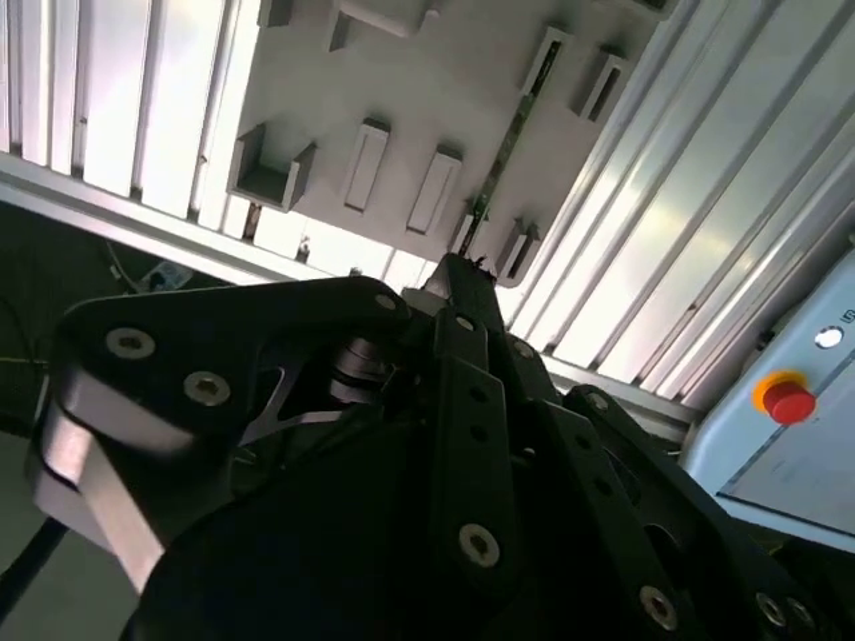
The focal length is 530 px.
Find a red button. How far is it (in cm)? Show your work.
Location: (788, 401)
Edges: (789, 382), (789, 423)
Size in pixels = 423 - 382 = 41 px
True size ≈ 2.9 cm
Depth = focal length · true size / size in pixels = 530 · 2.9 / 41 = 37.5 cm
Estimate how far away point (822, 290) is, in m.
0.337
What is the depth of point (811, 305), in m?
0.341
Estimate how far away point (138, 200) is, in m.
0.364
